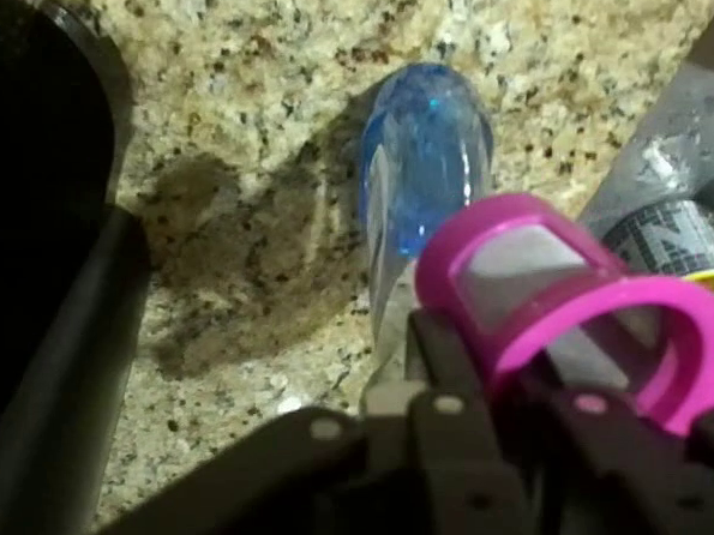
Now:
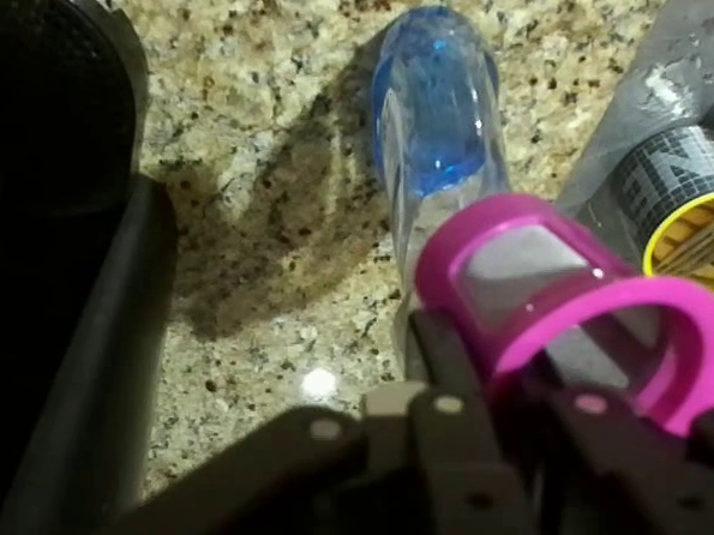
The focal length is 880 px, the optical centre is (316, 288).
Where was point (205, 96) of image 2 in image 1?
[190, 132]
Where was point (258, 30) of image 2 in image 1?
[250, 71]
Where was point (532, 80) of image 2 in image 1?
[527, 147]
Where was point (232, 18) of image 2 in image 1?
[224, 56]
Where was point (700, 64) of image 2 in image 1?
[699, 140]
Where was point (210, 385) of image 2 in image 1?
[172, 425]
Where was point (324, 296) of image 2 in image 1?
[297, 345]
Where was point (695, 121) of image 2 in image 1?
[689, 196]
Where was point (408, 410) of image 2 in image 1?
on the gripper
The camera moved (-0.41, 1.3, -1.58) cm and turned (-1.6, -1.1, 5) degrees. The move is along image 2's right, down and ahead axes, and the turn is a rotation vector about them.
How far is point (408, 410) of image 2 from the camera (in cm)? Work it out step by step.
Match in image 1: it moves with the camera, so can't triangulate
Depth by eye ~ 13.0 cm
